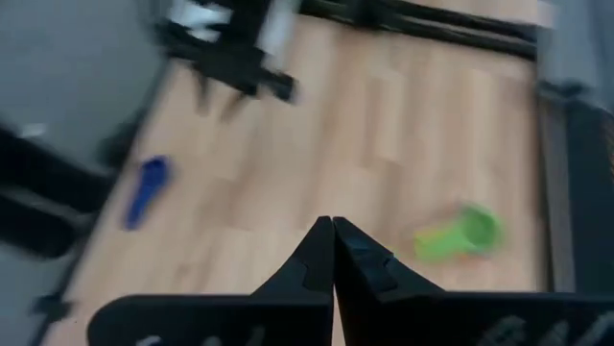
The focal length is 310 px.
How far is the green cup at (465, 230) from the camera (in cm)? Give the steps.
Real span ≈ 12.8 cm
Endpoints: (415, 238), (500, 225)
Span in pixels = √((500 − 415)² + (238 − 225)²) = 86 px
Depth = focal length × real span / span in pixels = 310 × 12.8 / 86 = 46.1 cm
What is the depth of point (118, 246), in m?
0.50
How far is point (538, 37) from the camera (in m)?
0.66
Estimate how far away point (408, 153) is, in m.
0.57
